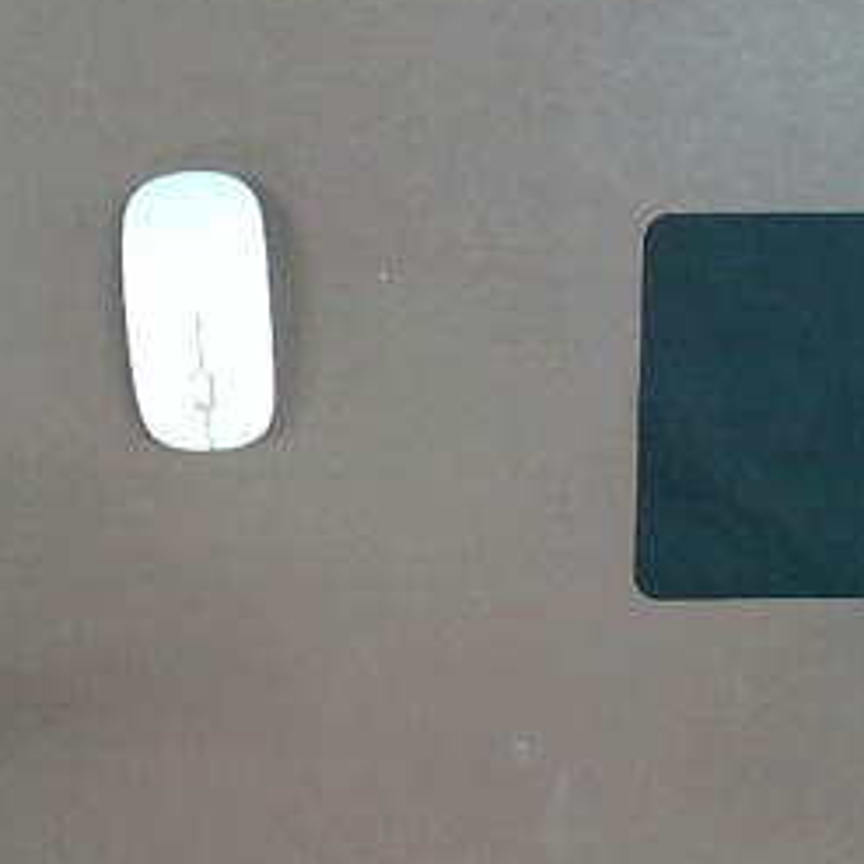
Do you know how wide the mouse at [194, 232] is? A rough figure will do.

2 inches

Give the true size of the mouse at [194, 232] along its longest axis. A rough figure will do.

4 inches

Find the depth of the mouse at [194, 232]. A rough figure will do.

21 inches

